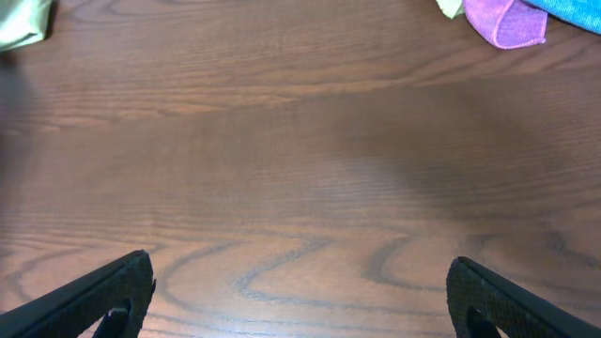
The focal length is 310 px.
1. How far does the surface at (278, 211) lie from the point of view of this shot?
14in
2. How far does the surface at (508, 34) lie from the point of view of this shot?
14in
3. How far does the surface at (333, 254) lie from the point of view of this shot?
12in
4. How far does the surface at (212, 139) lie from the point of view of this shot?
16in
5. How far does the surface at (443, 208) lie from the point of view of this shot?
12in
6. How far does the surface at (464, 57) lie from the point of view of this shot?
15in
